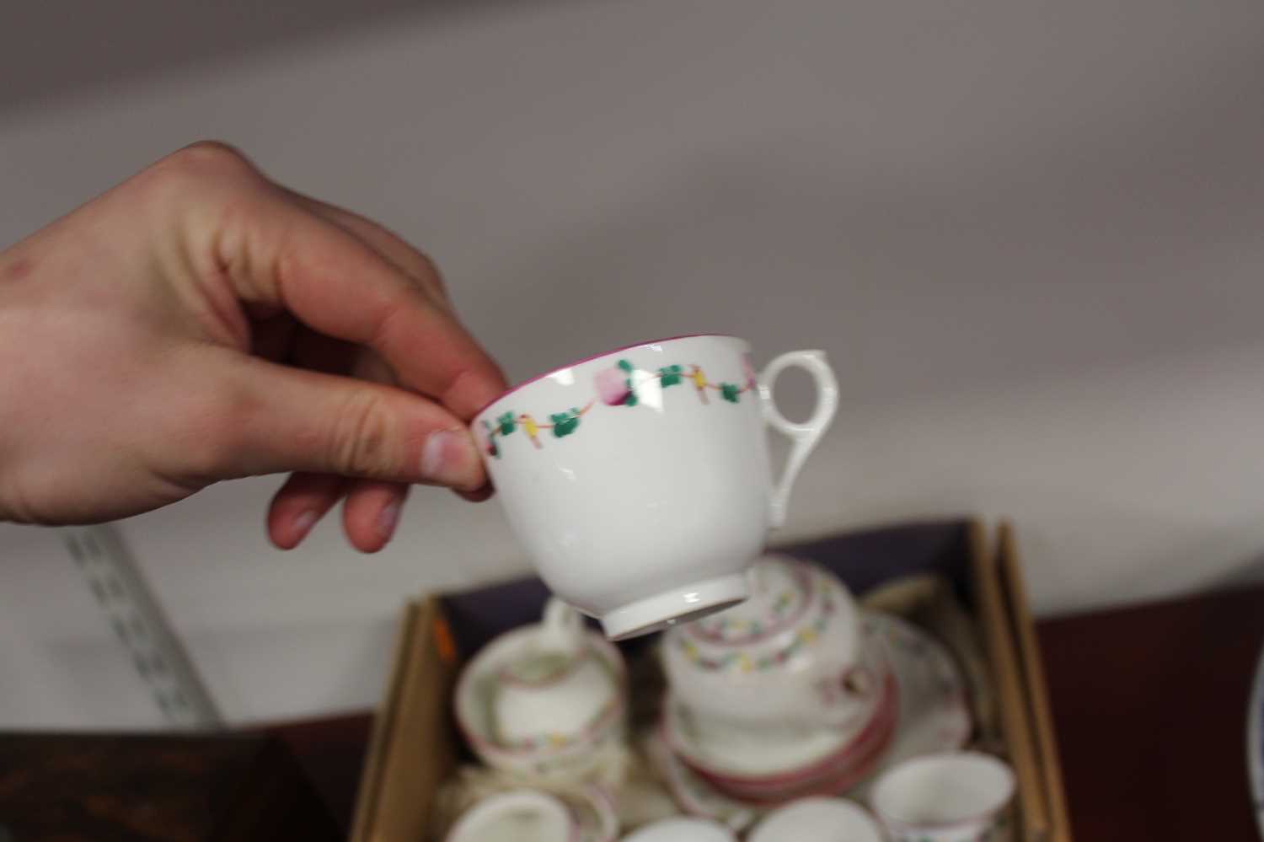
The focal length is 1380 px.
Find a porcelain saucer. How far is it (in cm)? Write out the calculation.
Location: (913, 728)
Opposite edges: (677, 801), (961, 675)
Span in pixels = √((961 - 677)² + (801 - 675)²) = 311 px
Actual span ≈ 13.9 cm
Depth = focal length · actual span / span in pixels = 1380 · 13.9 / 311 = 61.7 cm
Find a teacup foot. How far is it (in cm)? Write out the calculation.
Location: (675, 607)
Opposite edges: (603, 629), (746, 584)
Span in pixels = √((746 - 603)² + (629 - 584)²) = 150 px
Actual span ≈ 4.8 cm
Depth = focal length · actual span / span in pixels = 1380 · 4.8 / 150 = 44.2 cm
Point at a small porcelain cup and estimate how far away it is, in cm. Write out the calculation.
Location: (649, 474)
Opposite edges: (515, 530), (836, 394)
Span in pixels = √((836 - 515)² + (530 - 394)²) = 349 px
Actual span ≈ 11.0 cm
Depth = focal length · actual span / span in pixels = 1380 · 11.0 / 349 = 43.5 cm
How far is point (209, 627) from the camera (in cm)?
76.5
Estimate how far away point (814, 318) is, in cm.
64.0
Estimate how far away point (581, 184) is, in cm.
60.7
